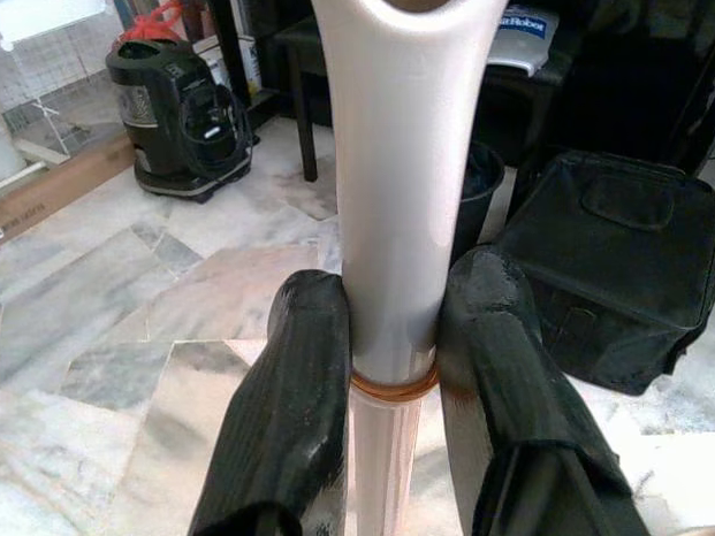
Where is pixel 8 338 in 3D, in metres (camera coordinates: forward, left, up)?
(1.096, 0.826, -0.168)

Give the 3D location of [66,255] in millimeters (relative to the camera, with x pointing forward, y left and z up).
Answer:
(1276, 802, 33)

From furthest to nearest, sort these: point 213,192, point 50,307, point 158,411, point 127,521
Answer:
point 213,192
point 50,307
point 158,411
point 127,521

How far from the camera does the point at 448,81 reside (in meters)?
0.064

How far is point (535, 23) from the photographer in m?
0.994

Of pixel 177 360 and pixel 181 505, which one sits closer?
pixel 181 505

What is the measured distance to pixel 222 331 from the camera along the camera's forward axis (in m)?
1.056

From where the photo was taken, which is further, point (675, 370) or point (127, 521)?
point (675, 370)

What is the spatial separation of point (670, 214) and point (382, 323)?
1.088 metres

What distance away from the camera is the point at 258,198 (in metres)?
1.404

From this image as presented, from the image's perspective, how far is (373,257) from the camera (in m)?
0.082

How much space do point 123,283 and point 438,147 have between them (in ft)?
4.187

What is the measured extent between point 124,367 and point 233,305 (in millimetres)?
267

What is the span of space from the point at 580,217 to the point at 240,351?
77.6 centimetres

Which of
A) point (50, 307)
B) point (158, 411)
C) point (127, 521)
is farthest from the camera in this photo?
point (50, 307)

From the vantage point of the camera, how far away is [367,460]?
5.22 inches

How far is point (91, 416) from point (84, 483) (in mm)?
136

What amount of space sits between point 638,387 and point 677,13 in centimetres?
81.4

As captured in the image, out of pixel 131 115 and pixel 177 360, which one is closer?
pixel 177 360

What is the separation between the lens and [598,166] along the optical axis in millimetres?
1111

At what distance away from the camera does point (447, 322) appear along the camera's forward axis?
87mm

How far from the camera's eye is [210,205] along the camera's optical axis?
54.73 inches

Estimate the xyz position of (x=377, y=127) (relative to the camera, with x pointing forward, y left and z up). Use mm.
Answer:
(67, -3, 20)
